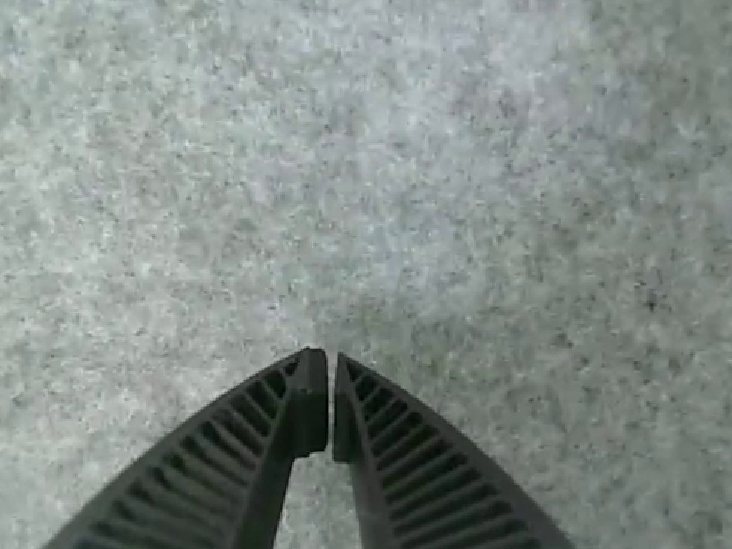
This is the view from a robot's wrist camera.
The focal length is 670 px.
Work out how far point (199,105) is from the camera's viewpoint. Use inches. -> Looks like 5.6 in.
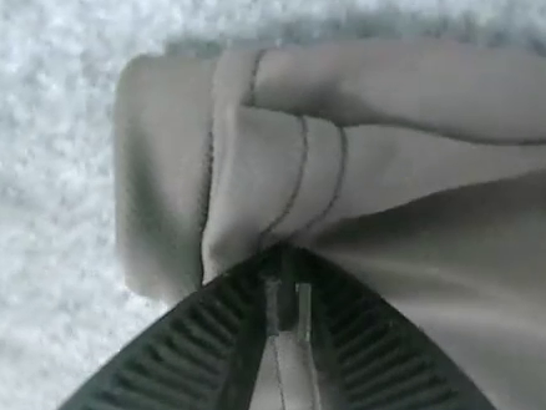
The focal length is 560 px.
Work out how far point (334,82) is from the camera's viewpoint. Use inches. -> Looks like 4.1 in.
